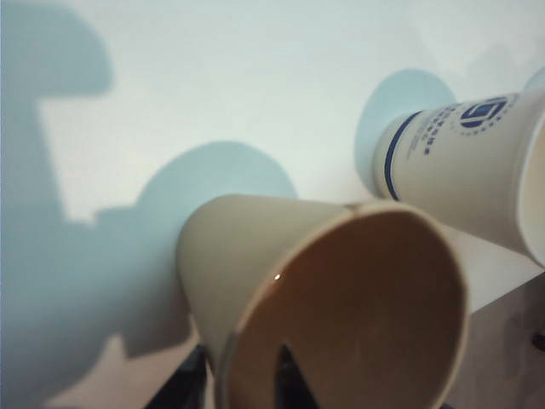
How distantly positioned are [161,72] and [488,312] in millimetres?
1775

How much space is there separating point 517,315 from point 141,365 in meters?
1.938

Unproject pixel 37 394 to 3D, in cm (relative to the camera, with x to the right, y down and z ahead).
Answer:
(-9.4, 7.3, 14.9)

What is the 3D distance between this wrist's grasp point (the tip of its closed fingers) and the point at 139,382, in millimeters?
96

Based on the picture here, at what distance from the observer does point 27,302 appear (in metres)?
0.142

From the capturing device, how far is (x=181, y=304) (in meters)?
0.169

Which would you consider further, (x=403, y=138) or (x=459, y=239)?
(x=459, y=239)

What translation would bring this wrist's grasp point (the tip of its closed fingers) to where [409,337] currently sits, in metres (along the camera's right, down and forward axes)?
(0.050, 0.004, 0.027)

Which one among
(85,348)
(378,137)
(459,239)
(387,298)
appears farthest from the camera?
(459,239)

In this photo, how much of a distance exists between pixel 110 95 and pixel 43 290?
0.251 ft

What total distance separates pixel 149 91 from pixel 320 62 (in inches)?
3.10

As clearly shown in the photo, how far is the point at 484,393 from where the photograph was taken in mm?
1696

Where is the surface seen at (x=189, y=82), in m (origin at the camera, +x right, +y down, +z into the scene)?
(-0.036, -0.049, 0.155)

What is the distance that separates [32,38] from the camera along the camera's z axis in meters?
0.130

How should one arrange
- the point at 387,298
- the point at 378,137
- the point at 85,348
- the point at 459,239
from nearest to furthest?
the point at 387,298 < the point at 85,348 < the point at 378,137 < the point at 459,239

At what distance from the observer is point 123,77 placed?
0.473 feet

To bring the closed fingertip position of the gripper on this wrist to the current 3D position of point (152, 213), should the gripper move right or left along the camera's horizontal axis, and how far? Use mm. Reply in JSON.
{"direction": "left", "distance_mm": 43}

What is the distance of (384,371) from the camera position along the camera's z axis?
0.123 metres

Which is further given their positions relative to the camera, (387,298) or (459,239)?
(459,239)

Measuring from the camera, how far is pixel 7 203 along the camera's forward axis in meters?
0.134

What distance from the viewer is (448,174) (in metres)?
0.153

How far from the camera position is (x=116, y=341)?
0.159m

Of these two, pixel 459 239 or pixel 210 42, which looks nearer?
pixel 210 42

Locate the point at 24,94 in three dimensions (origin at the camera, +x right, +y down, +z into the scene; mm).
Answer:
(-87, -38, 131)

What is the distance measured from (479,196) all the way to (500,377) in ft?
6.524

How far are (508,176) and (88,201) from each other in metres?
0.148

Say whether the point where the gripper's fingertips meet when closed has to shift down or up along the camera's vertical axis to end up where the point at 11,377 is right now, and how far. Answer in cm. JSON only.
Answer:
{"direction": "down", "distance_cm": 2.6}
